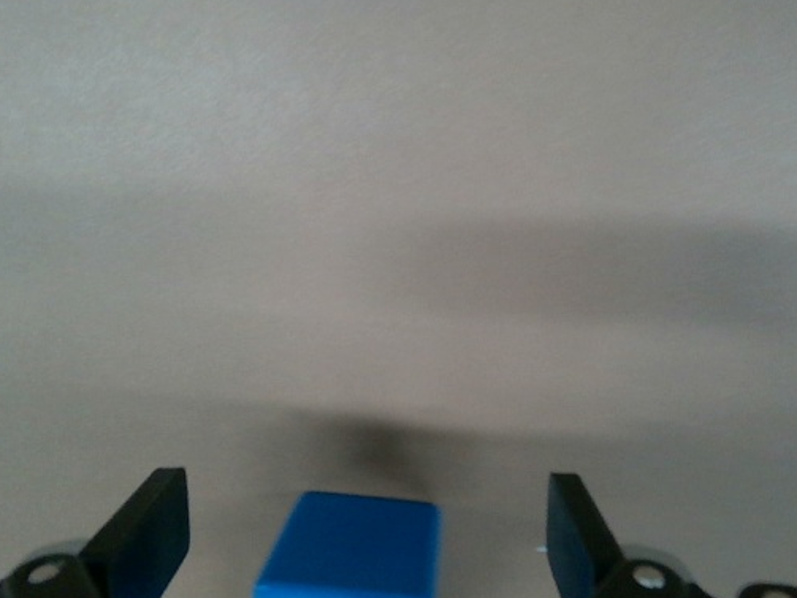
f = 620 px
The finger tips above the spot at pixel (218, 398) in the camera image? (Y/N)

N.

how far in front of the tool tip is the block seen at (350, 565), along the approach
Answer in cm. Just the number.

0.6

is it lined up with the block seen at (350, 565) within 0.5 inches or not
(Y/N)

N.

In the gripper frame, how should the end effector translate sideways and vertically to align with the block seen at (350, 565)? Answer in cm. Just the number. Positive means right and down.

(-0.7, 2.6)

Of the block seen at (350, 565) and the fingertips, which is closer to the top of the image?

The fingertips.

